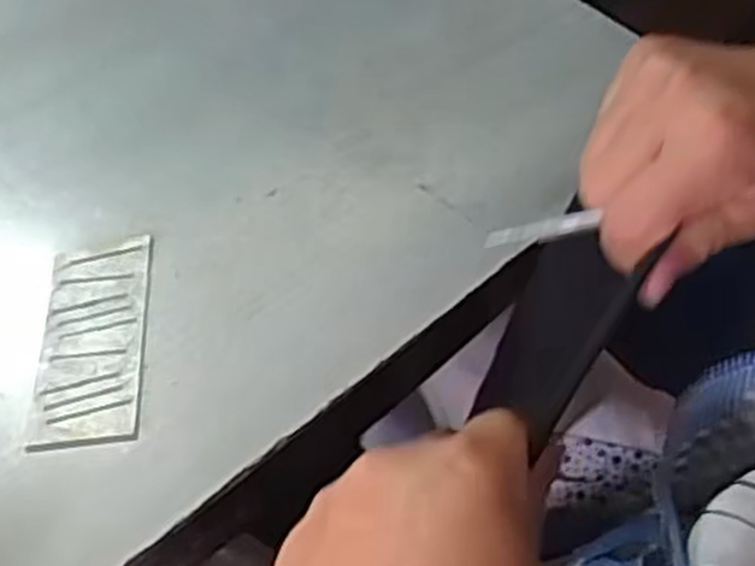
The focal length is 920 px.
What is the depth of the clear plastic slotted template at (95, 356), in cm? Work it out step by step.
Edge pixels: (98, 250), (81, 446)
True size: about 9.9 cm
Apparent size = sqrt((98 - 81)^2 + (446 - 250)^2) = 197 px
Distance from the camera = focal length * true size / apparent size = 920 * 9.9 / 197 = 46.2 cm
